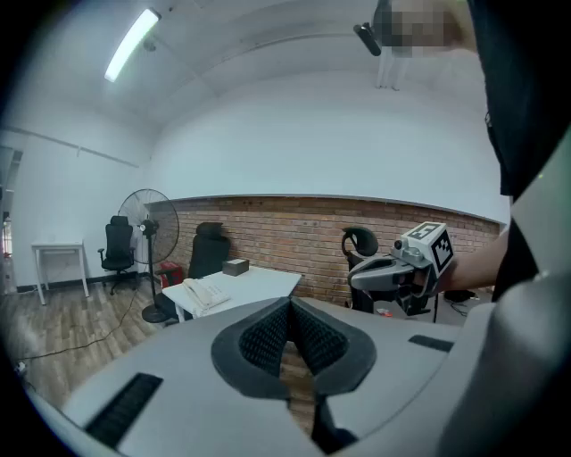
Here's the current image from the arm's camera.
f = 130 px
Along the optical axis, what's the offset from the telephone located at x=204, y=292 to pixel x=227, y=258?
0.71 meters
Report the depth value at pixel x=384, y=176.
0.90 meters
Say how much deeper pixel x=256, y=225 sits than pixel x=291, y=162.
0.20 meters
Tell me how far into the scene pixel x=215, y=247 sits, measured from the camera.
1.25 meters
Find the distance between pixel x=284, y=231 and the camera.
1.20 meters
Tell me the distance from the viewpoint to pixel x=252, y=247.
1.28 meters
I need the actual distance from the telephone located at x=204, y=292 to pixel x=291, y=162, not the on-screen one.
1.10 meters
